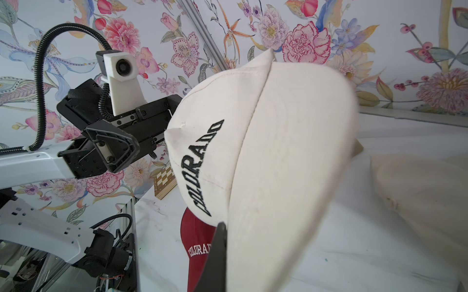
Question: The cream baseball cap — how far ahead of the fingertips along the approach axis? (Unit: centimetres) A rough figure will do. Spell it out.
Answer: two centimetres

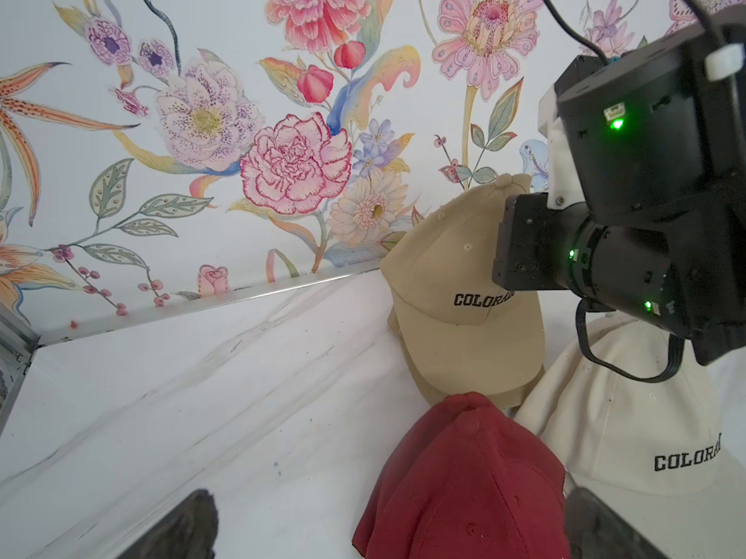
Question: The red cap at (462, 544) — how far ahead of the fingertips along the approach axis? (Unit: centimetres) A rough figure will do. Spell it out.
Answer: nine centimetres

